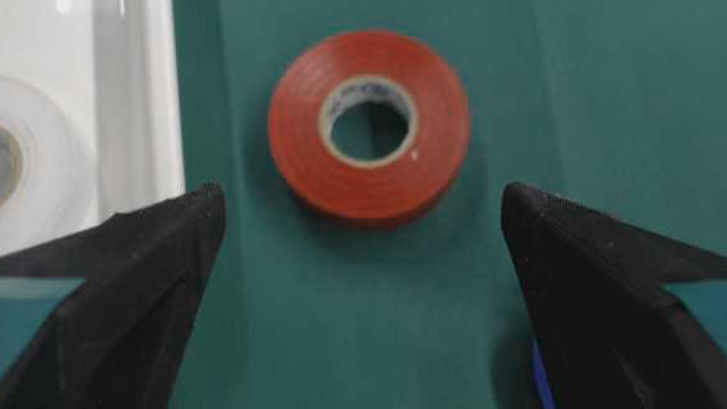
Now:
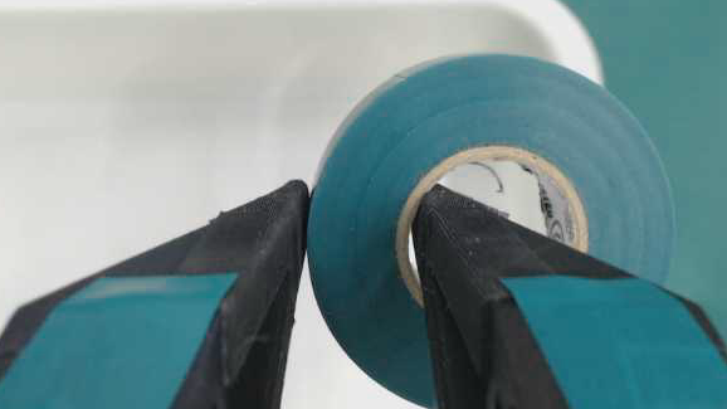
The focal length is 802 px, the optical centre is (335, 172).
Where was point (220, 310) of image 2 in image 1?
on the gripper
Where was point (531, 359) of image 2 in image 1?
on the gripper
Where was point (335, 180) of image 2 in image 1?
moved
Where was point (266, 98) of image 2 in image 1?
out of view
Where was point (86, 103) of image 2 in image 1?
out of view
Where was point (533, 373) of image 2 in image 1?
on the gripper
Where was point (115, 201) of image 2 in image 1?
out of view
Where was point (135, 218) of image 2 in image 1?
out of view
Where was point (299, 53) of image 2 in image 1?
out of view
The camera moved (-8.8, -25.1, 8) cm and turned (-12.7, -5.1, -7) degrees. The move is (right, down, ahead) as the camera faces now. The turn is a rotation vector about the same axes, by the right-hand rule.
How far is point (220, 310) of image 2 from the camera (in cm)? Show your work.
Same point in image 1: it moves with the camera, so can't triangulate
Estimated depth ≈ 8.3 cm
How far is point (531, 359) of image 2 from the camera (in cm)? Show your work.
Same point in image 1: it moves with the camera, so can't triangulate
Estimated depth ≈ 7.5 cm
